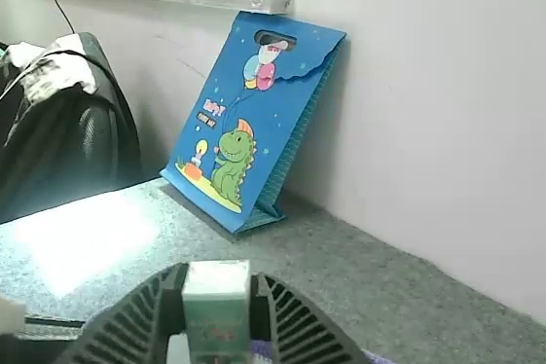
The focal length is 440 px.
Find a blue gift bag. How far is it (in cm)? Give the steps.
Location: (241, 134)
Edge pixels: (213, 218), (282, 18)
Size in pixels = sqrt((282 - 213)^2 + (218 - 18)^2) = 212 px
Actual size: about 26.5 cm
Distance from the camera = focal length * actual size / size in pixels = 440 * 26.5 / 212 = 55.0 cm
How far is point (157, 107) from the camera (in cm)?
88.2
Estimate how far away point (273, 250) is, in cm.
51.0
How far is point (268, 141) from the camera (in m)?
0.53
